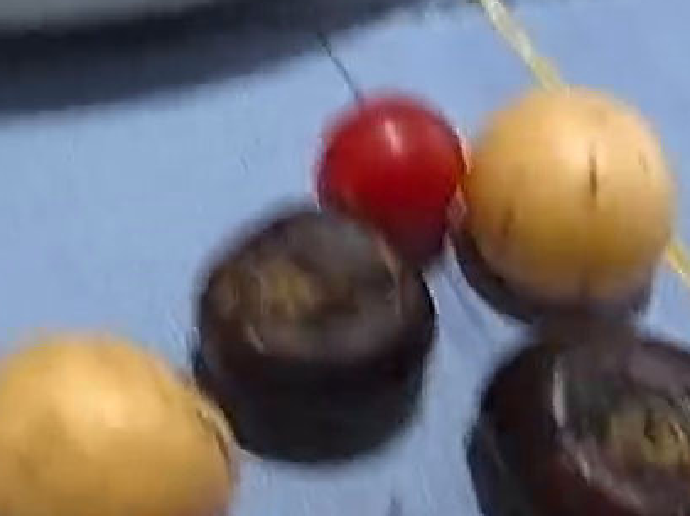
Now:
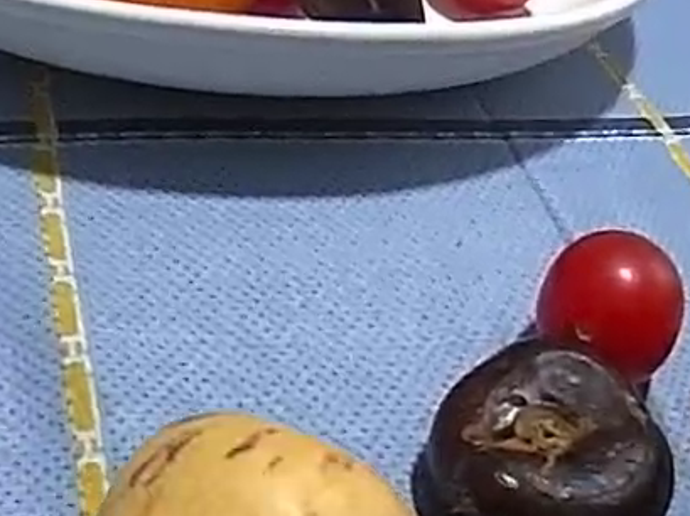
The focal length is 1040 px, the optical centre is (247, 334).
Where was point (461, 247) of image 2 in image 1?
[259, 133]
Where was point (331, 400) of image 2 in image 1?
[128, 291]
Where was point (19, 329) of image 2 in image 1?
out of view
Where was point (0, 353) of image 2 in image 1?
out of view
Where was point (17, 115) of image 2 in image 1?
out of view
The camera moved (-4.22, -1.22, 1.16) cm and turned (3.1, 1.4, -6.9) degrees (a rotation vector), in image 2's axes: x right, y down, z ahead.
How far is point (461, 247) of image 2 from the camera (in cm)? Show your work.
Match in image 1: (259, 133)
Lens distortion: small
With the camera's turn undone = (259, 133) rotated by (-3.1, -1.4, 6.9) degrees = (254, 192)
Parallax in x = 254 − 461 = -207 px
Pixels from centre = 254 − 247 = 7 px
Depth = (focal length × move right − pixels from centre × move ahead) / parallax = (1040 × (-4.22) − 7 × 1.16) / (-207) = (-4388.8 − 8.12) / (-207) = -4396.92 / (-207) = 21.2 cm
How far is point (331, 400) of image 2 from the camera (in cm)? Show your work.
Match in image 1: (128, 291)
Lens distortion: small
With the camera's turn undone = (128, 291) rotated by (-3.1, -1.4, 6.9) degrees = (105, 332)
Parallax in x = 105 − 331 = -226 px
Pixels from centre = 105 − 247 = -142 px
Depth = (focal length × move right − pixels from centre × move ahead) / parallax = (1040 × (-4.22) − (-142) × 1.16) / (-226) = (-4388.8 − (-164.72)) / (-226) = -4224.08 / (-226) = 18.7 cm
